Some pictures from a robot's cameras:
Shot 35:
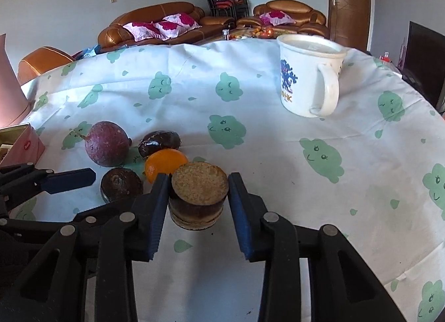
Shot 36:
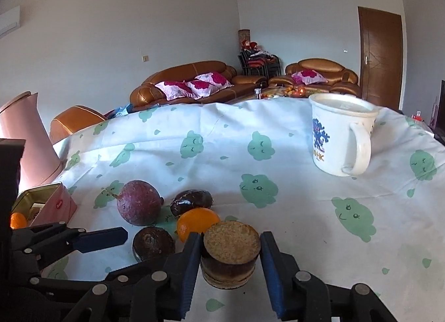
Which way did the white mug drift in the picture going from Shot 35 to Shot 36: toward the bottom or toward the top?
toward the bottom

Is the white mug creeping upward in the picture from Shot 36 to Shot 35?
yes

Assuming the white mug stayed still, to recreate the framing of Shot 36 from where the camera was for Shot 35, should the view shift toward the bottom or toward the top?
toward the top

